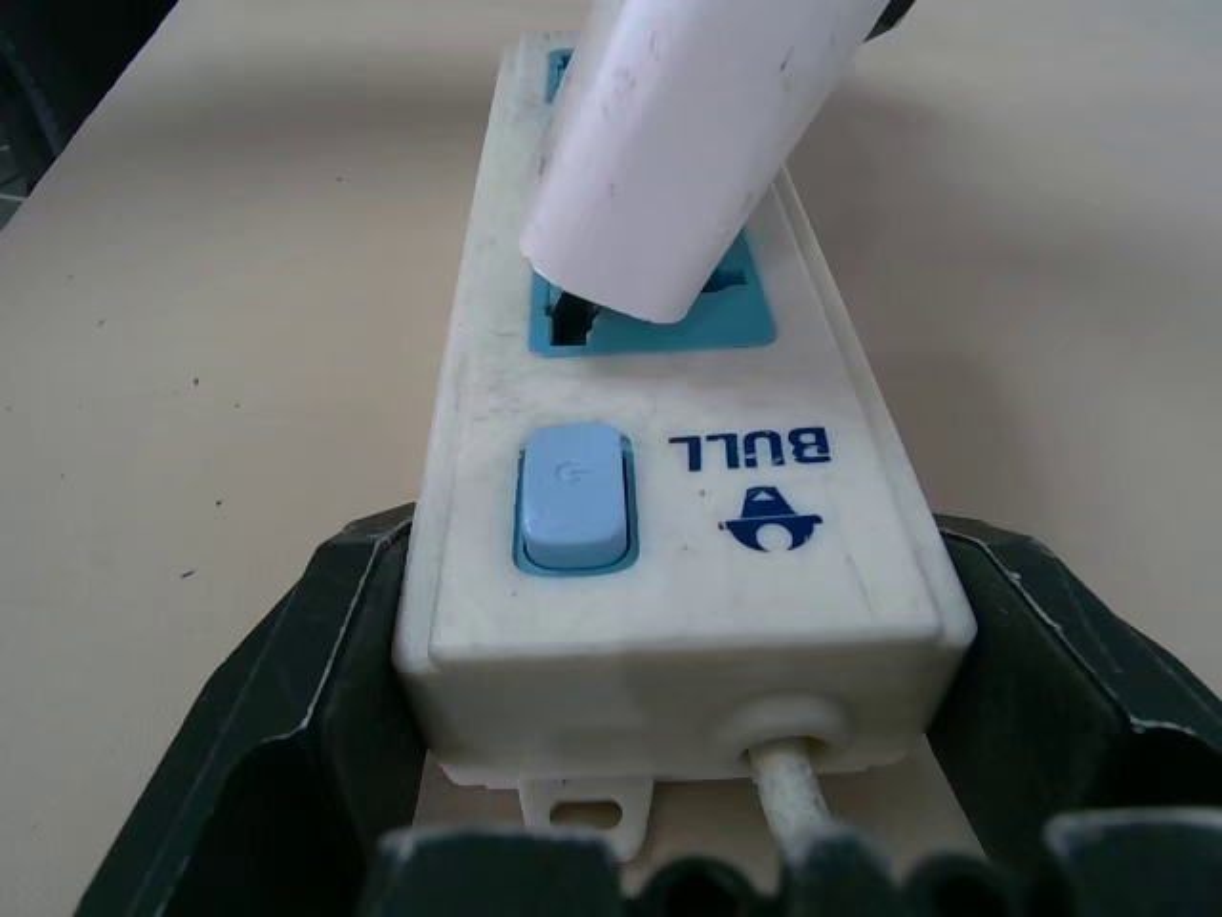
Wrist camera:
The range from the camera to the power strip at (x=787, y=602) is 3 in.
